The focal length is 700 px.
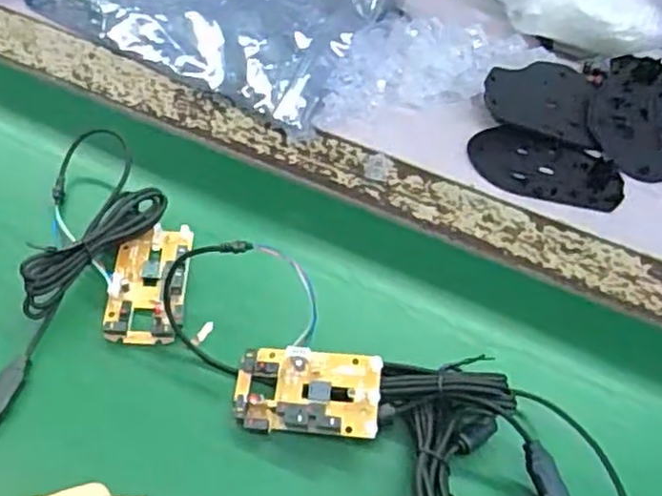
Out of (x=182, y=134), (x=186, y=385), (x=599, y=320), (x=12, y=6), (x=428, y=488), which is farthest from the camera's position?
(x=12, y=6)

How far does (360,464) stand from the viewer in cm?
37.7

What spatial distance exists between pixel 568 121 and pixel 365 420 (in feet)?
0.977

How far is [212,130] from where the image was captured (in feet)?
1.648

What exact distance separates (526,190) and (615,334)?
0.393 feet

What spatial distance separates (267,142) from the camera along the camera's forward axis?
1.640 feet

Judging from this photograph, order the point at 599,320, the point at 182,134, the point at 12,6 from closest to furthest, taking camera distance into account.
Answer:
1. the point at 599,320
2. the point at 182,134
3. the point at 12,6

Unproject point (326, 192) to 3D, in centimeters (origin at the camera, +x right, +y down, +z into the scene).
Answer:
(-0.3, -3.9, 48.3)

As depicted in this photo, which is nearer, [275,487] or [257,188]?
[275,487]

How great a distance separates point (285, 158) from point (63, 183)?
15.3 cm

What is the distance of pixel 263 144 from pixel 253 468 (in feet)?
0.760

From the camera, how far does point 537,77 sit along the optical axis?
1.808 ft

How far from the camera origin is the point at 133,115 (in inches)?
19.77

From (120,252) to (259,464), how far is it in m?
0.158

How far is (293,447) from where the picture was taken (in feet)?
1.239

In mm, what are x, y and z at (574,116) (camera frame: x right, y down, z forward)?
(186, -100, 539)

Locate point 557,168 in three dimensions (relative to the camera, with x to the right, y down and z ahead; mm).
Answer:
(166, -59, 519)

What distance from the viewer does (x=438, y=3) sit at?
0.662 metres

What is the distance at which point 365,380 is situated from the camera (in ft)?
1.253

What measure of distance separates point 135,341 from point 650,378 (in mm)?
309

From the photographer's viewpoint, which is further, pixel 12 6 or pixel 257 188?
pixel 12 6

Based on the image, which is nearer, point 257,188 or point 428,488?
point 428,488

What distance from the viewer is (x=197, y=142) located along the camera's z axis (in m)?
0.494
